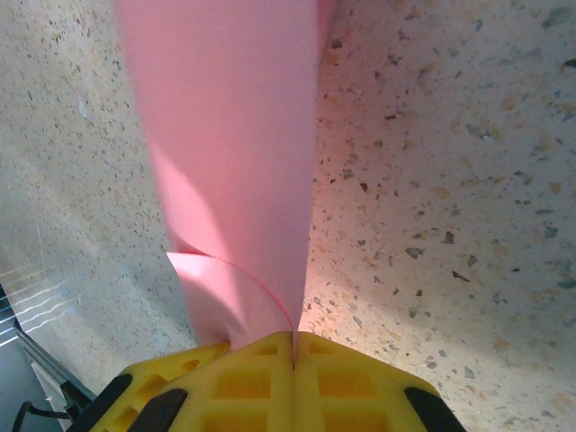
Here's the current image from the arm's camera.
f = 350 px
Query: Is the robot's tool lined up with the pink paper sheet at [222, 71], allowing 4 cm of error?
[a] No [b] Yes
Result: a
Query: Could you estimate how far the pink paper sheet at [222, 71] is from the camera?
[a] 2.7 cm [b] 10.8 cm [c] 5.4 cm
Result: b
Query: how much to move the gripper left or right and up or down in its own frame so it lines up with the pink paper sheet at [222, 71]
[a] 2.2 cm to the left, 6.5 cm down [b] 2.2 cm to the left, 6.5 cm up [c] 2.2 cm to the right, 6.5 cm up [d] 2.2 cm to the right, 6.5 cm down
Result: b
